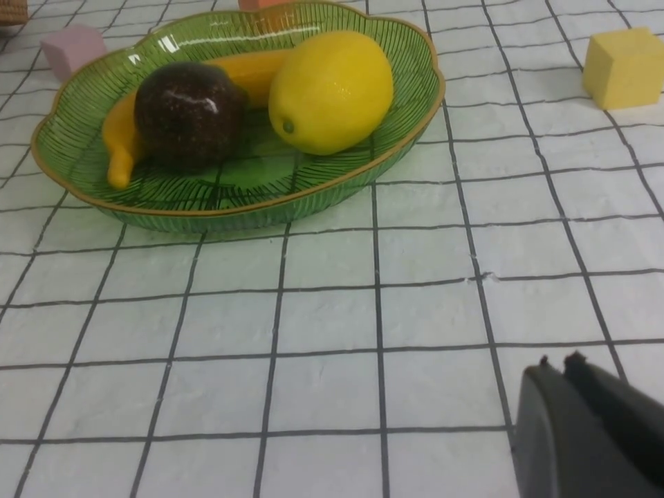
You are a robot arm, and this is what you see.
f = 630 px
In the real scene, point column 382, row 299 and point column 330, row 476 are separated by 89 millimetres, point to point.
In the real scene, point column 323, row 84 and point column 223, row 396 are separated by 176 millimetres, point to point.
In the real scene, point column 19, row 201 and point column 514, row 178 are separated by 297 millimetres, point to point.
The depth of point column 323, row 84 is 342 millimetres.
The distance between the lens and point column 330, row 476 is 230 millimetres.
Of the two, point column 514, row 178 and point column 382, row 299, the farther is point column 514, row 178.
